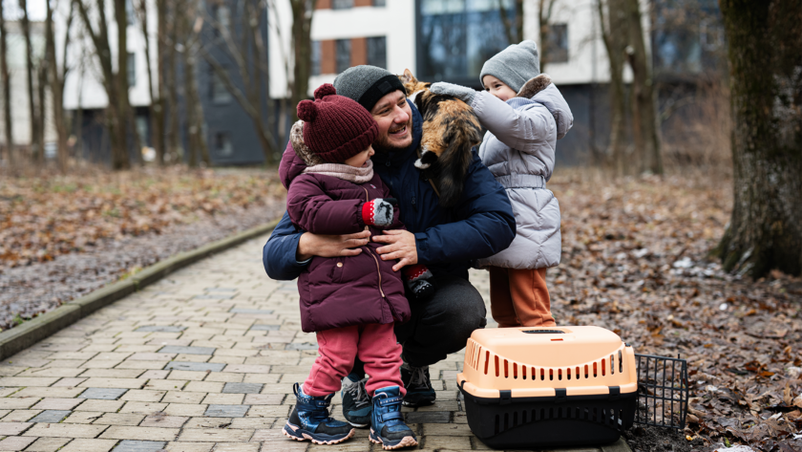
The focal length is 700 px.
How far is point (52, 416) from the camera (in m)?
3.57
